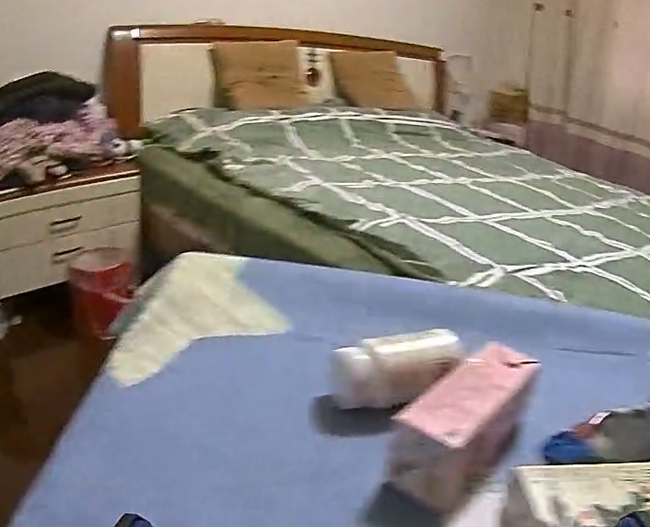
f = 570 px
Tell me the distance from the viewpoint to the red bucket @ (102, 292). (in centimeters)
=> 183.8
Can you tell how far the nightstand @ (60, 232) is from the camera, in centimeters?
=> 186.8
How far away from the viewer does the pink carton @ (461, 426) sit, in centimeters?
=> 29.2
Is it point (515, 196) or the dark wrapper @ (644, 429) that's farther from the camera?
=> point (515, 196)
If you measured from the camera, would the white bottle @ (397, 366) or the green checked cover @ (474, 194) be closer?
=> white bottle
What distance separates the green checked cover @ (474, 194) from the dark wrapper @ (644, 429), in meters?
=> 1.530
